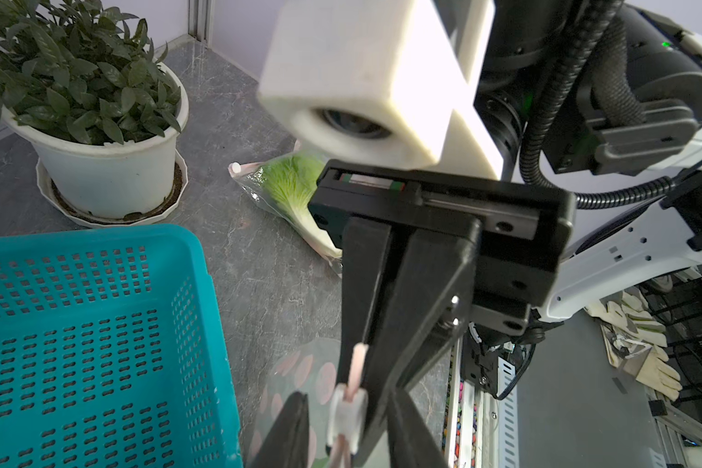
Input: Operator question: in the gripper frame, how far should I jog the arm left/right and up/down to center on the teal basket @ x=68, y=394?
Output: Left: 27.5 cm, down: 18.6 cm
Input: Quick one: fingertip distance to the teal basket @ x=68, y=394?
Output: 36.3 cm
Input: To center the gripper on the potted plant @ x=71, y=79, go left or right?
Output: Left
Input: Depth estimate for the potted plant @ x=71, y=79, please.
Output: 28.7 cm
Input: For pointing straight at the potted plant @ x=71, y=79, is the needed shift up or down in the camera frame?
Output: Up
